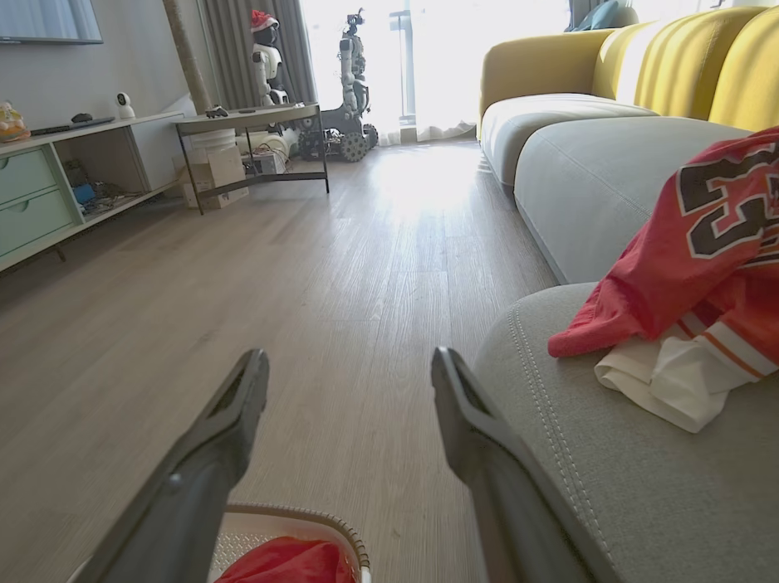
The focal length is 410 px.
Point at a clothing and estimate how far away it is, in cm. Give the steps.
Position in the image: (740, 281)
Endpoints: (690, 162), (737, 385)
Size in pixels = sqrt((737 - 690)**2 + (385 - 162)**2) = 228 px
Real size ~ 16.1 cm
Depth = focal length * real size / size in pixels = 410 * 16.1 / 228 = 29.0 cm
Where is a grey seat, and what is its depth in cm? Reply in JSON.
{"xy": [729, 509], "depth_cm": 23.2}
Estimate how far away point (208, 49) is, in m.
3.368
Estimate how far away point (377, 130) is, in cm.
371.1
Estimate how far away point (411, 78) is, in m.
3.508
